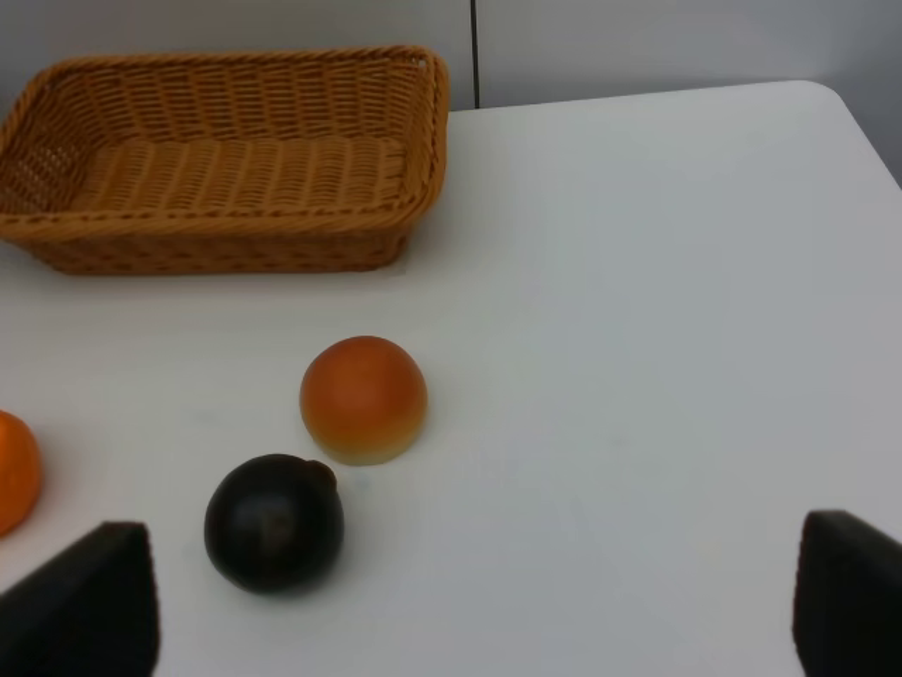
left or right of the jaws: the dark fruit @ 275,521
left

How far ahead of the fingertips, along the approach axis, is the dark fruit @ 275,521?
about 8.5 inches

